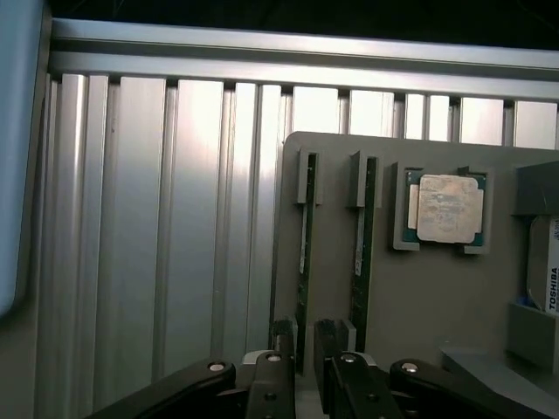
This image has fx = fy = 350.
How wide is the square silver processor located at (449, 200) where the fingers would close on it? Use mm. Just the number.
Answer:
43
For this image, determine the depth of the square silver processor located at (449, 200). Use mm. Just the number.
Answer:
220
